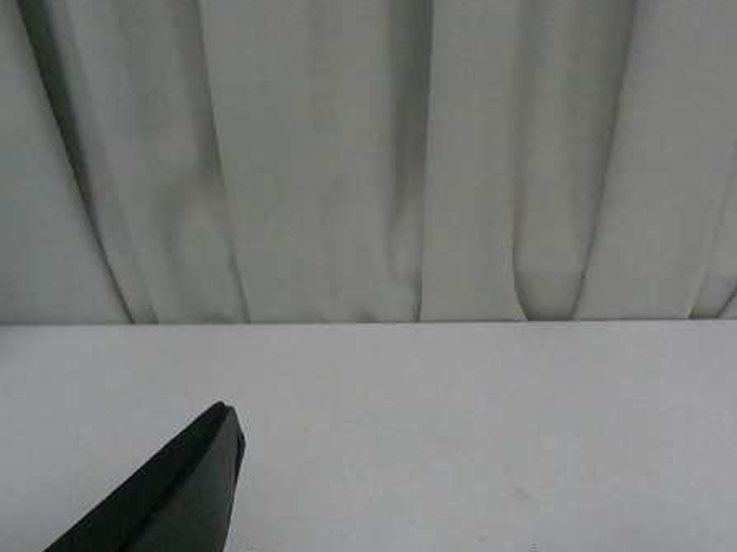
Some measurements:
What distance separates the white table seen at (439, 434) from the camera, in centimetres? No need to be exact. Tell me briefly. About 45 centimeters.
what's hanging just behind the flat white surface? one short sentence A pale grey curtain hangs behind the white surface.
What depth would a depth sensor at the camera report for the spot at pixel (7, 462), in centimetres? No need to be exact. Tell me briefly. 46 centimeters from the camera.
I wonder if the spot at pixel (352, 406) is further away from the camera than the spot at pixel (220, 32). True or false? True
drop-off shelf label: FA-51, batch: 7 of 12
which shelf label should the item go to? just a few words shelf FA-51
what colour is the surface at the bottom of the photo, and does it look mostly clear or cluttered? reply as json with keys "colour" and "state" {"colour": "white", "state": "mostly clear"}
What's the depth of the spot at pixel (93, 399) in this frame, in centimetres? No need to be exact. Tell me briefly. It's about 50 centimeters away.
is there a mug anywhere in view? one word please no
